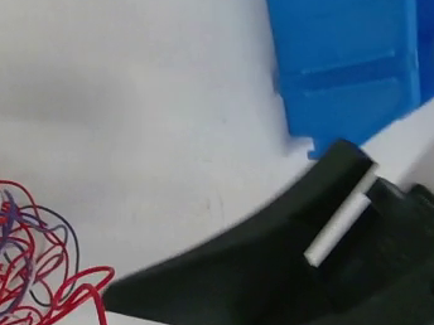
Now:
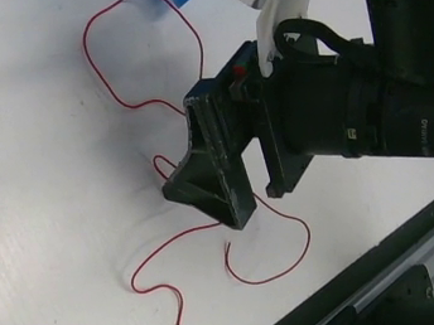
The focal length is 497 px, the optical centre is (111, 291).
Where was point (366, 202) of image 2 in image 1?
out of view
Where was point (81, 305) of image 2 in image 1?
out of view
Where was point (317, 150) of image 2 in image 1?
moved
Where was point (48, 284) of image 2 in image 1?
out of view
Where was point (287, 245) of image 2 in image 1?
out of view
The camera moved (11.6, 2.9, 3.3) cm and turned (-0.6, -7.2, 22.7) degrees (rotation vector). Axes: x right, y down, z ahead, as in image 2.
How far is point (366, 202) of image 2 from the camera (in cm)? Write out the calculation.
Match in image 1: out of view, so can't triangulate
Estimated depth ≈ 53.3 cm
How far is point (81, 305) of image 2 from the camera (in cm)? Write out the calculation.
Match in image 1: out of view, so can't triangulate
Estimated depth ≈ 34.6 cm
